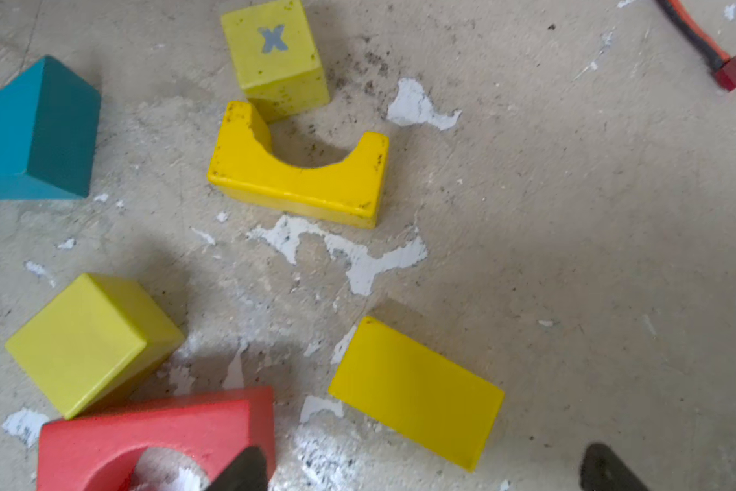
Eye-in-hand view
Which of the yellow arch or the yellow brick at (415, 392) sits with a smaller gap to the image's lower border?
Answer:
the yellow brick
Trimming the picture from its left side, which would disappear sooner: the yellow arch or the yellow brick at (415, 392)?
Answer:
the yellow arch
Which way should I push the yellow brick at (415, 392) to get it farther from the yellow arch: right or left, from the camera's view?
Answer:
right
